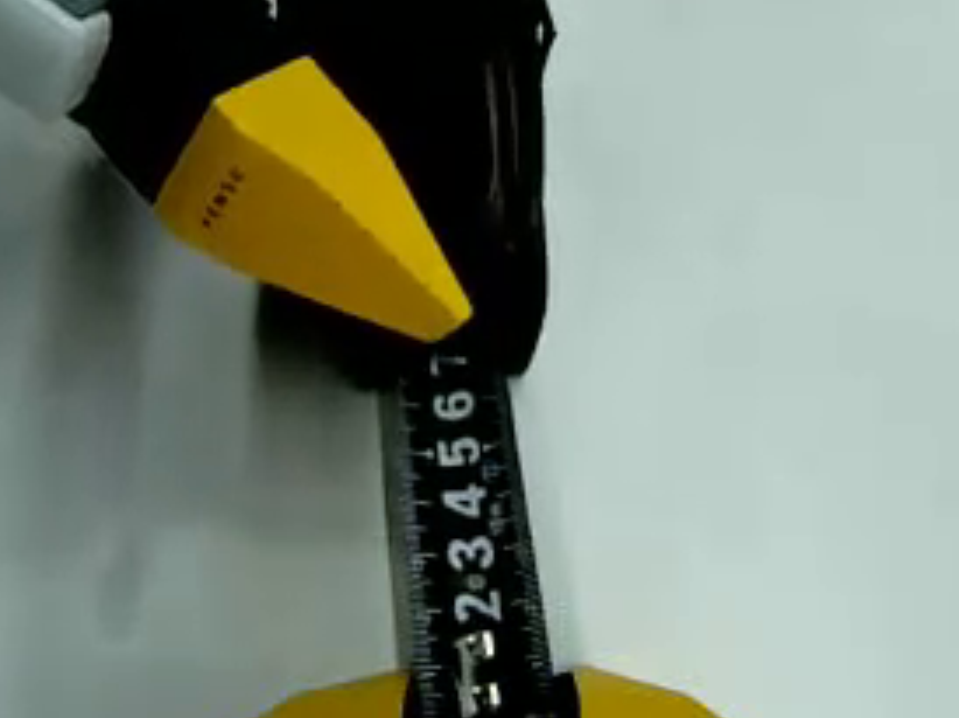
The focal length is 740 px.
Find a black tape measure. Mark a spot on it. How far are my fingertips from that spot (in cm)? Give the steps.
Where the fingertips would meet: at (513, 651), depth ≈ 12.5 cm
Black tape measure: at (463, 562), depth ≈ 11.8 cm
Forward = object depth - fingertip depth = 11.8 - 12.5 = -0.7 cm
Right of the fingertips ≈ -0.9 cm
Down from the fingertips ≈ -2.0 cm
Straight-line distance = √(forward² + right² + down²) = √((-0.7)² + (-0.9)² + (-2.0)²) = 2.3 cm
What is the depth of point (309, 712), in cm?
8.7
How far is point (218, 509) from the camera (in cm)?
14.9
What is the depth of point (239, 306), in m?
0.18
